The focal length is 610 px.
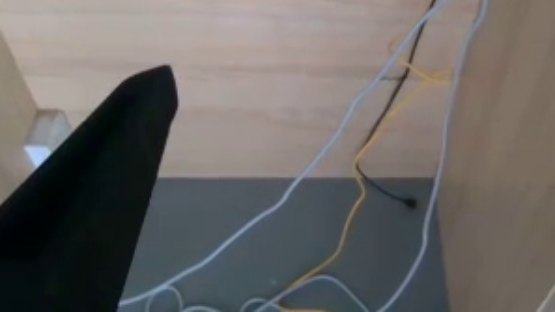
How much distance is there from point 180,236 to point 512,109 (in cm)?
71.6

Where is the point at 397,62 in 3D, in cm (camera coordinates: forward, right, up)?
(101.3, 20.1, 15.4)

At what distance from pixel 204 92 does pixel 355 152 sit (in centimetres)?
31.2

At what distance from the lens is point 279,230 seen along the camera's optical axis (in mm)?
1230

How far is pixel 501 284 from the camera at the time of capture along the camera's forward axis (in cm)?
81.0

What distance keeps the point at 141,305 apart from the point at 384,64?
0.607 m

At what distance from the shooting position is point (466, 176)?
3.254ft

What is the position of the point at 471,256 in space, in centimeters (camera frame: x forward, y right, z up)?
(95.6, 30.6, -15.8)

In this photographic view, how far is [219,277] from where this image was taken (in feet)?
3.916

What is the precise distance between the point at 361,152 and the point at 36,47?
59.1 cm

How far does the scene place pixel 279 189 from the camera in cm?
128.0

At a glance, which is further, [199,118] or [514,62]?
[199,118]

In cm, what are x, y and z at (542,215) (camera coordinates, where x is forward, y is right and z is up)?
(65.3, 29.0, -6.6)

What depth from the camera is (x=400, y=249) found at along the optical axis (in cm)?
118.4

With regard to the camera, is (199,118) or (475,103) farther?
(199,118)

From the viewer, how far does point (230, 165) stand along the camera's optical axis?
50.10 inches

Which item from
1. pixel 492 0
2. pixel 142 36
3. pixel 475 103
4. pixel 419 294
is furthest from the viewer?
pixel 419 294

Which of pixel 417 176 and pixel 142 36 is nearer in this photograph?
pixel 142 36

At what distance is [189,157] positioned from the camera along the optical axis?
126.4 cm

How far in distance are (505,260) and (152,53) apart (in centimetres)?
63.8

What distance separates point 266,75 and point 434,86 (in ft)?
0.948

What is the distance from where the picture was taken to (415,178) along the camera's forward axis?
126.1 centimetres

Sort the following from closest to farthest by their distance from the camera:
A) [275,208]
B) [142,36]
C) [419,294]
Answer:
[142,36], [419,294], [275,208]
